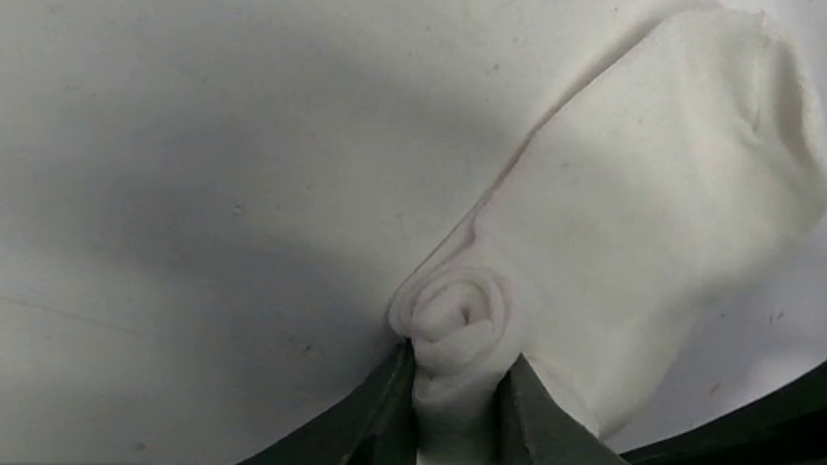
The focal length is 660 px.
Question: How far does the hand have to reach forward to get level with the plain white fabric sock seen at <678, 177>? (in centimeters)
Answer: 5.3 centimetres.

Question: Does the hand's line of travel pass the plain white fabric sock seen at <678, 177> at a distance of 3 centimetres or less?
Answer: No.

